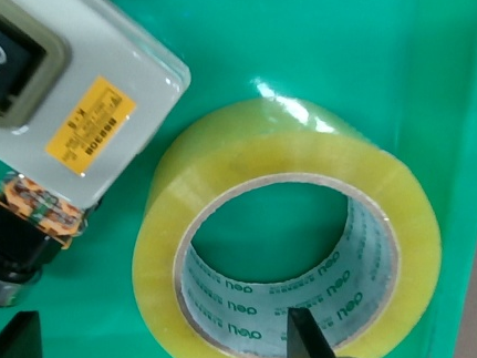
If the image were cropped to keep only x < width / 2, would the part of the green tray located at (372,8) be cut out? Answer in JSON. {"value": "yes"}
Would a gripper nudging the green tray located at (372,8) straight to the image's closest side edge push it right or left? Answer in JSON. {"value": "right"}
